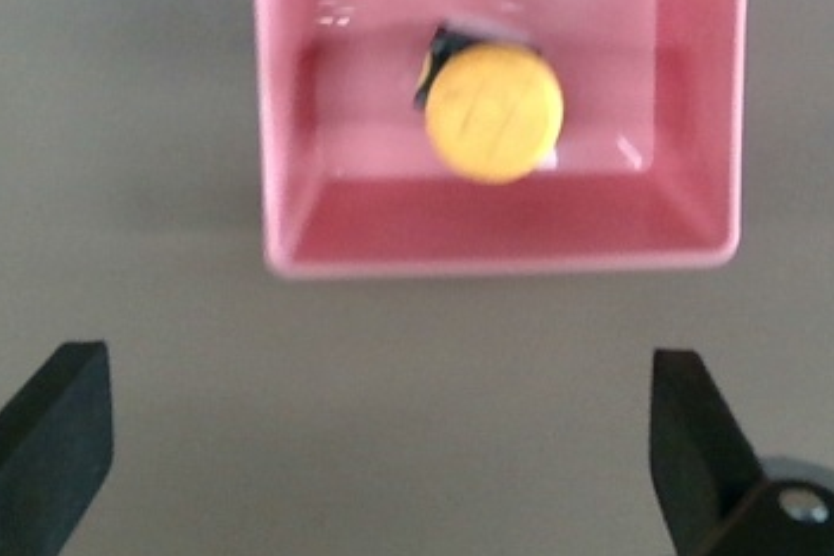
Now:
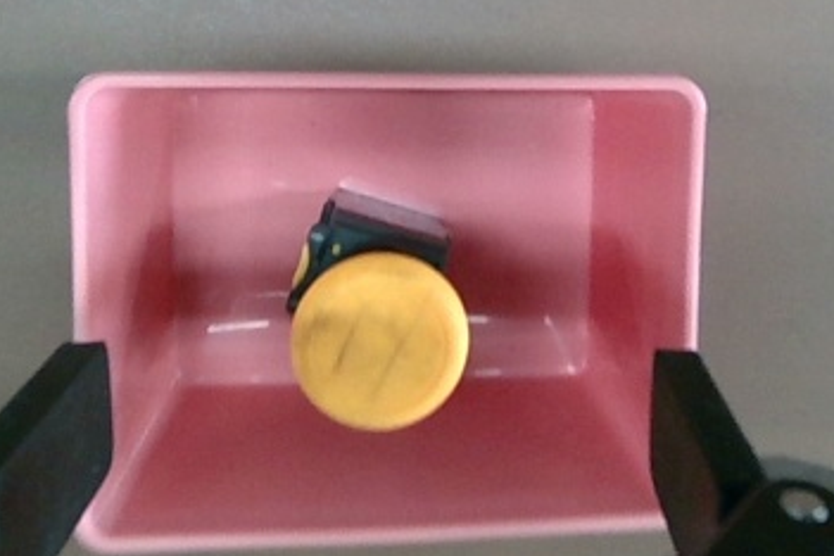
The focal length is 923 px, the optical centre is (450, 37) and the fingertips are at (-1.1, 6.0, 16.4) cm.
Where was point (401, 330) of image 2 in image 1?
[510, 102]
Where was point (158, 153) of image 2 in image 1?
out of view
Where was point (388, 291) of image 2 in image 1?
[500, 71]
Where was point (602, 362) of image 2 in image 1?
[664, 156]
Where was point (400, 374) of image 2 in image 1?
[510, 136]
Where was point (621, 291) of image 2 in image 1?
[679, 98]
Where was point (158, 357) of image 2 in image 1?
[310, 149]
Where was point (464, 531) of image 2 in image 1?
[560, 262]
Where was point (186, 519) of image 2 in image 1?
[347, 253]
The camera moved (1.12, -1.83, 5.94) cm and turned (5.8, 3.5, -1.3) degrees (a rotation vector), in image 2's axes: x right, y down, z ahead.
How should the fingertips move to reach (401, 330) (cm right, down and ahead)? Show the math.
In image 1: (510, 102)
Lens distortion: small
Without the rotation = (510, 102) rotated by (-5.8, -3.5, 1.3) degrees = (451, 197)
Parallax in y = 197 - 330 = -133 px
Pixels from centre = 197 - 37 = 160 px
Depth = (focal length · move down - pixels from centre · move ahead) / parallax = (923 · (-1.83) - 160 · 5.94) / (-133) = (-1689.09 - 950.4) / (-133) = -2639.49 / (-133) = 19.8 cm
Right of the camera = (x - centre x) · depth / focal length = (401 - 450) · 19.8 / 923 = -1.1 cm
Down from the camera = (y - centre y) · depth / focal length = (330 - 37) · 19.8 / 923 = 6.3 cm
Offset = (right, down, depth) - fingertips = (-1.1, 6.3, 19.8) - (-1.1, 6.0, 16.4) = (0.0, 0.3, 3.4) cm
If I closed now, would that point be between the fingertips? no
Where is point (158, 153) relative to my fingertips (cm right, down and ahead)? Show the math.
In image 1: out of view, so can't triangulate
Depth ≈ 25.3 cm
Right of the camera = (x - centre x) · depth / focal length = (158 - 450) · 25.3 / 923 = -8.0 cm
Down from the camera = (y - centre y) · depth / focal length = (153 - 37) · 25.3 / 923 = 3.2 cm
Offset = (right, down, depth) - fingertips = (-8.0, 3.2, 25.3) - (-1.1, 6.0, 16.4) = (-6.9, -2.8, 8.9) cm
If I closed now, would that point be between the fingertips? no
